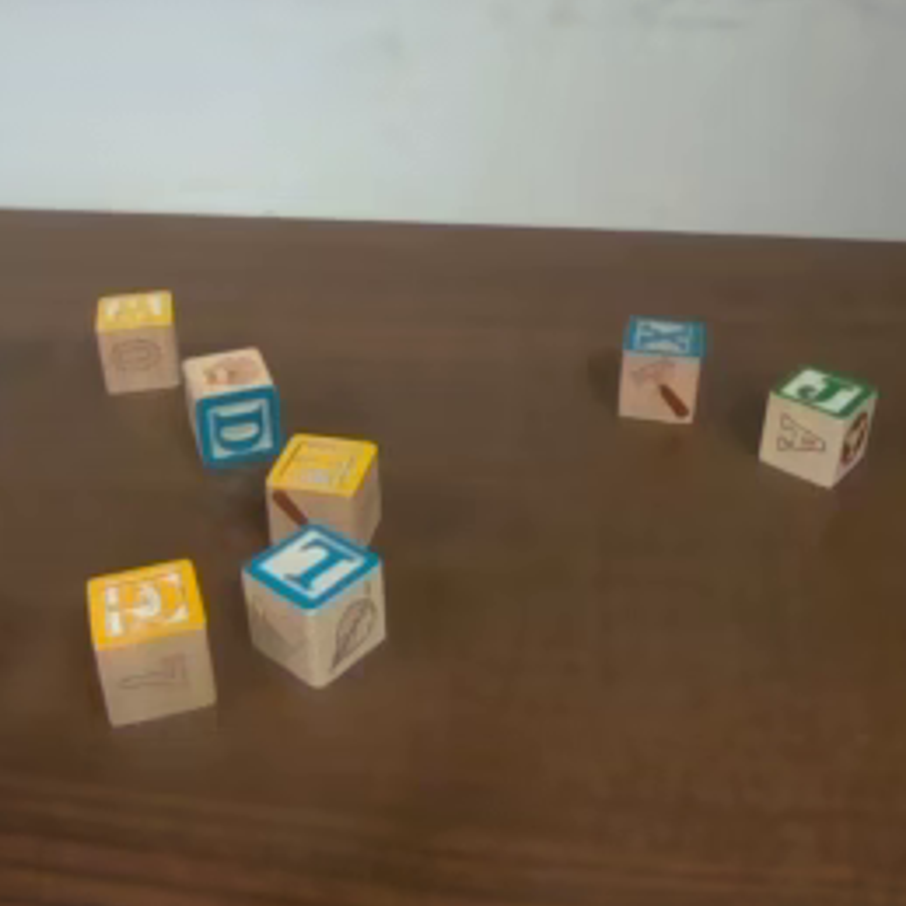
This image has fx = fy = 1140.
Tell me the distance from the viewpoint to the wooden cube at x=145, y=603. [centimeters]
32.4
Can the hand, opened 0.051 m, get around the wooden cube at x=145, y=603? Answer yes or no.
yes
